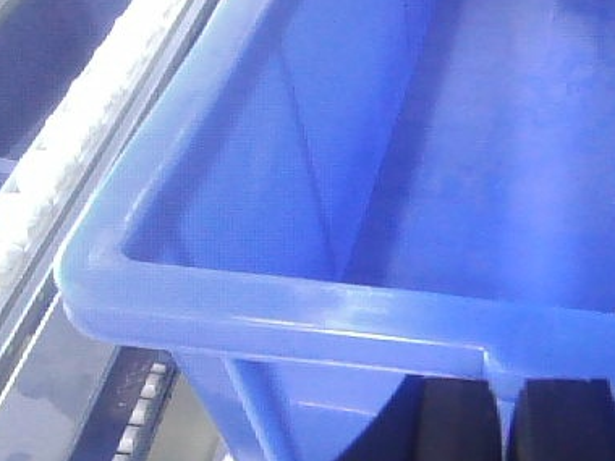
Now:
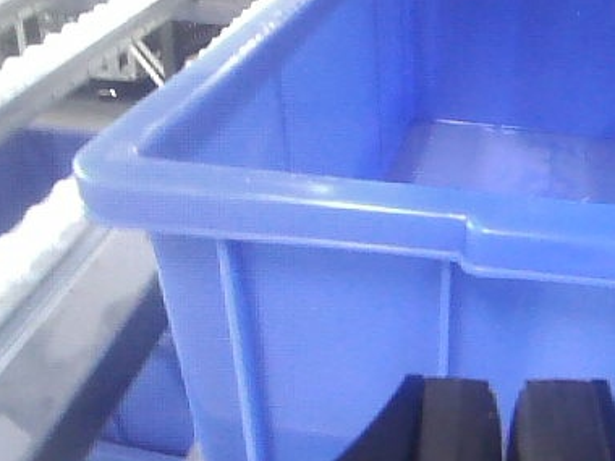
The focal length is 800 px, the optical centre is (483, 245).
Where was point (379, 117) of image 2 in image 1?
[406, 6]
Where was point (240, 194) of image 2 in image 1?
[235, 318]
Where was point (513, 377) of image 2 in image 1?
hidden
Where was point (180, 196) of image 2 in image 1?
[171, 320]
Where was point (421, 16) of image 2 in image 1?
out of view
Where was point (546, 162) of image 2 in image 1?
[593, 38]
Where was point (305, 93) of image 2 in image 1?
[315, 44]
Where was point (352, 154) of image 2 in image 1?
[375, 69]
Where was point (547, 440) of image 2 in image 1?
on the gripper
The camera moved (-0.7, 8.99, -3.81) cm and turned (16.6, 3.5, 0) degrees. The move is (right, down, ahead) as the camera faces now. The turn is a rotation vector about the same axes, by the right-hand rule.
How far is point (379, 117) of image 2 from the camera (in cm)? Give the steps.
In image 1: (406, 6)
Lens distortion: small
Without the rotation = (406, 6) rotated by (-16.6, -3.5, 0) degrees = (360, 244)
Disparity in y = 244 - 117 = 127 px
Pixels from centre = 244 - 245 = -1 px
Depth = (focal length · move down - pixels from centre · move ahead) / disparity = (800 · 8.99 - (-1) · (-3.81)) / 127 = (7192 - 3.81) / 127 = 7188.19 / 127 = 56.6 cm
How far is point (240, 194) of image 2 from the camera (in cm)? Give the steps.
In image 1: (235, 318)
Lens distortion: small
Without the rotation = (235, 318) rotated by (-16.6, -3.5, 0) degrees = (159, 570)
Disparity in y = 570 - 194 = 376 px
Pixels from centre = 570 - 245 = 325 px
Depth = (focal length · move down - pixels from centre · move ahead) / disparity = (800 · 8.99 - 325 · (-3.81)) / 376 = (7192 - (-1238.25)) / 376 = 8430.25 / 376 = 22.4 cm
